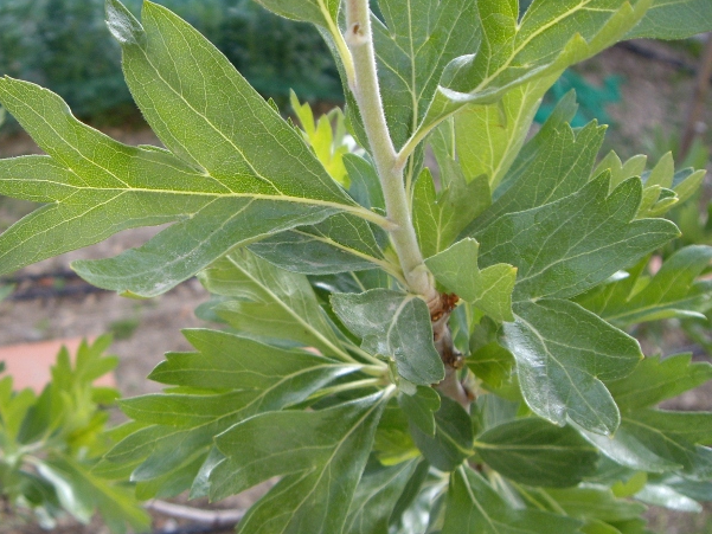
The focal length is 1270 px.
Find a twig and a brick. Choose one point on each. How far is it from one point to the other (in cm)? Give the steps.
Twig: pixel (197, 513), depth ≈ 138.9 cm
Brick: pixel (15, 366), depth ≈ 153.9 cm
Difference across the image ≈ 26.7 cm
Depth difference = 153.9 - 138.9 = 15.0 cm
Distance = √(difference across the image² + depth difference²) = √(26.7² + 15.0²) = 30.6 cm
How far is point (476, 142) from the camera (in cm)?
80.9
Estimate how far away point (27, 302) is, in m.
1.793
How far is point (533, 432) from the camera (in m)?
0.816
